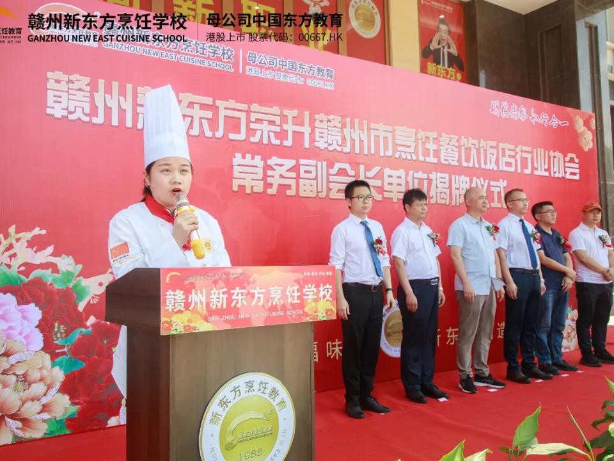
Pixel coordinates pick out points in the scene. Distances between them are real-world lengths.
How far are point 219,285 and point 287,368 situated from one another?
355mm

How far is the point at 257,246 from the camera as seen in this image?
3.12m

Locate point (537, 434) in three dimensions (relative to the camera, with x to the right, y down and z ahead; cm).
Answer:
(110, 97, 249)

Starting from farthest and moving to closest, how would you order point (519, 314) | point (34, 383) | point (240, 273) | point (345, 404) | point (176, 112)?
1. point (519, 314)
2. point (345, 404)
3. point (34, 383)
4. point (176, 112)
5. point (240, 273)

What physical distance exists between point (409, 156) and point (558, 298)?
1621 mm

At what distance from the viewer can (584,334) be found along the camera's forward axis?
417 centimetres

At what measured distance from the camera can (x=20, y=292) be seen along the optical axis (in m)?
2.42

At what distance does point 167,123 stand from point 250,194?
52.6 inches

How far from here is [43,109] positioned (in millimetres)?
2494

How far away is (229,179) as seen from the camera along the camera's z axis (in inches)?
119

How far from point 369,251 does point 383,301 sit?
1.33 feet

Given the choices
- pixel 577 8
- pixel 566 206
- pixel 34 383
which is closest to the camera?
pixel 34 383

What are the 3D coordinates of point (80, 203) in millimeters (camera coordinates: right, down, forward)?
(-1143, -137, 2576)

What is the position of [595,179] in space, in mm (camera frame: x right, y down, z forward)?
(2844, -501, 5159)

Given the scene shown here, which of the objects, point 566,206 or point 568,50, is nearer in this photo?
point 566,206

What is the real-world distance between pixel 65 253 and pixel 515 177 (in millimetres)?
3626

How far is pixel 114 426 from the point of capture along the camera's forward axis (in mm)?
2606

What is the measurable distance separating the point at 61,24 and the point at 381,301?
225 centimetres

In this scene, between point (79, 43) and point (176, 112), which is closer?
point (176, 112)

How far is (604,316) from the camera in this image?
4.24 meters

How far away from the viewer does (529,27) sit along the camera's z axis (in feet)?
21.9

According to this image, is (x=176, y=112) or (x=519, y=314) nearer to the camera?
(x=176, y=112)

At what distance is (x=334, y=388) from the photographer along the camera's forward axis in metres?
3.38
